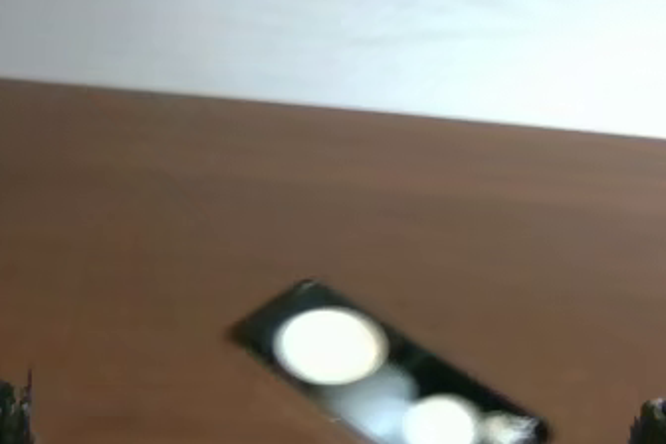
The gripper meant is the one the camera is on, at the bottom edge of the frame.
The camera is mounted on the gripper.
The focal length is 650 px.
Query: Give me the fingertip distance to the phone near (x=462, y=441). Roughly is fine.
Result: I estimate 9 inches.
